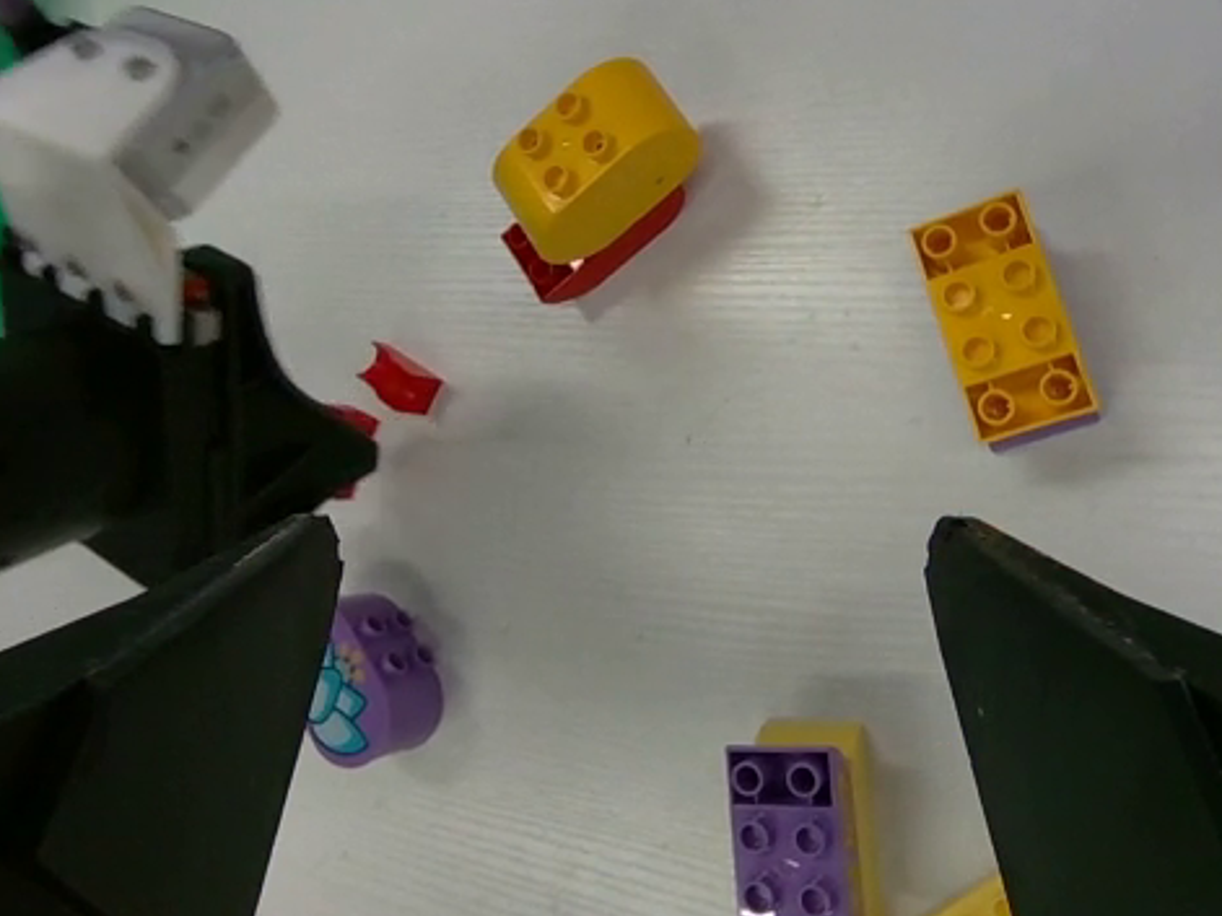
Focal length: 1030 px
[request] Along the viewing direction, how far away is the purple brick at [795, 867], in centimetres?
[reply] Approximately 27.6 cm
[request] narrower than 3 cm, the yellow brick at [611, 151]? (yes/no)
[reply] No
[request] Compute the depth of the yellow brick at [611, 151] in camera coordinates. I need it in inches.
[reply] Approximately 11.9 in
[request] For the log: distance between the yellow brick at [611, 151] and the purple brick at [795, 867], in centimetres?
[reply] Approximately 20.8 cm
